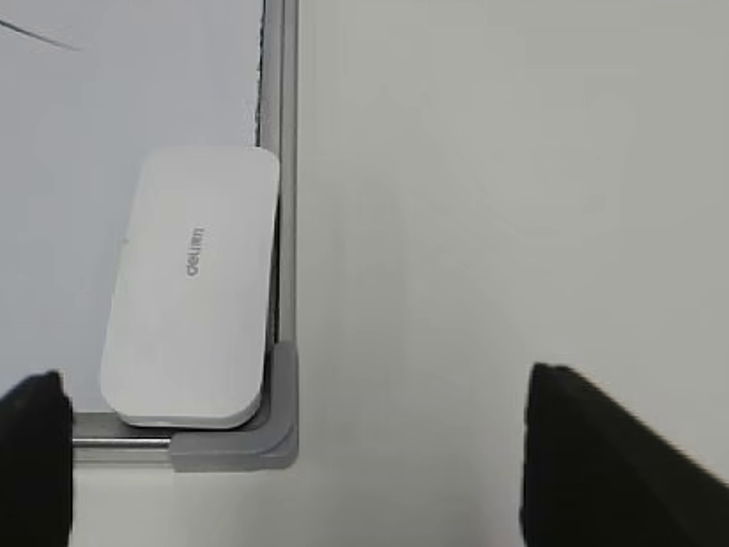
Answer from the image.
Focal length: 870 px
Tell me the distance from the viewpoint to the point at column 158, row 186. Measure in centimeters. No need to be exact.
Approximately 38 centimeters.
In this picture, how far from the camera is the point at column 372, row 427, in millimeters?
Around 338 millimeters.
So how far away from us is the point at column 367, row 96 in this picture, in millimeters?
Its depth is about 438 millimeters.
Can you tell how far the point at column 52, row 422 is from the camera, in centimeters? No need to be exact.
Approximately 11 centimeters.
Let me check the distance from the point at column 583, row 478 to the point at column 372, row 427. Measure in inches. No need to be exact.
9 inches
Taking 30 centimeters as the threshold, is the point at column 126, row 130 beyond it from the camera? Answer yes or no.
yes
